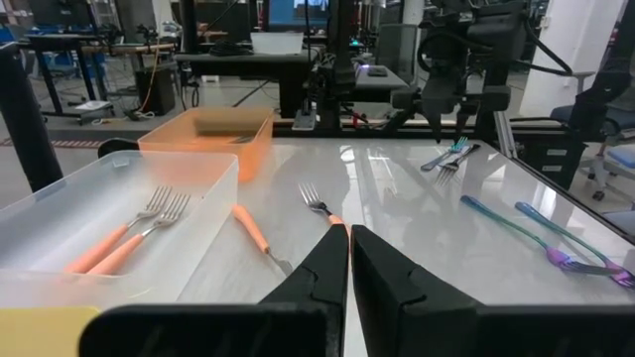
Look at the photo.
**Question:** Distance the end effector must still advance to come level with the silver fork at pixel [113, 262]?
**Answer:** Approximately 6.8 inches.

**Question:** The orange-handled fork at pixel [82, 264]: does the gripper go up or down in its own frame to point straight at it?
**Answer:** The gripper should go down.

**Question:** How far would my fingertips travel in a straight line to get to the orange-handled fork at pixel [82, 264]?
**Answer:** I'd put it at 13.1 inches.

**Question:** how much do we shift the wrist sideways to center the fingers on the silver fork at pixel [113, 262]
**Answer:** It comes to 8.5 inches to the left.

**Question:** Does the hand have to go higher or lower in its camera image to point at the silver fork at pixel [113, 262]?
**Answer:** Camera frame says down.

